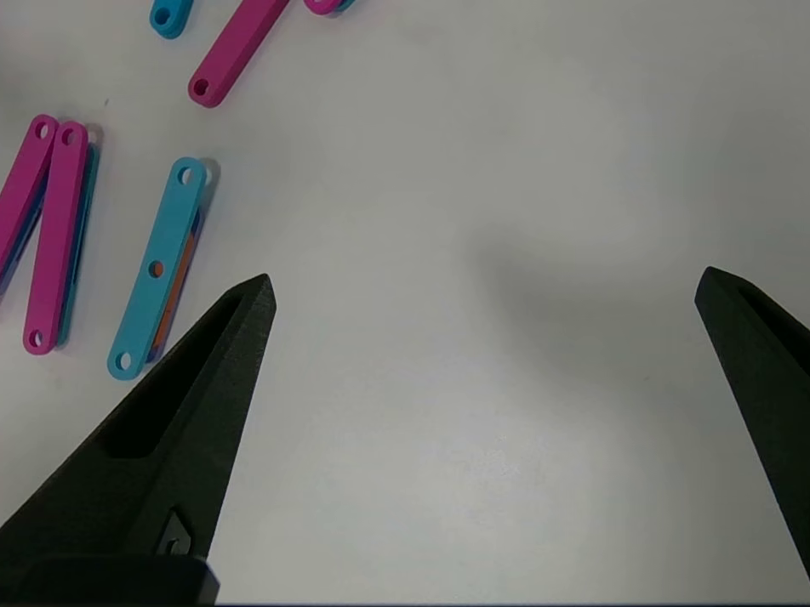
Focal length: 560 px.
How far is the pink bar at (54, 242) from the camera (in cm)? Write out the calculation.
Real size ≈ 12.8 cm
Edge pixels: (38, 354), (73, 122)
Size in pixels = √((73 − 38)² + (354 − 122)²) = 235 px
Depth = focal length × real size / size in pixels = 560 × 12.8 / 235 = 30.5 cm
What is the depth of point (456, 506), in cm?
24.4
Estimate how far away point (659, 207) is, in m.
0.233
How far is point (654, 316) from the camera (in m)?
0.230
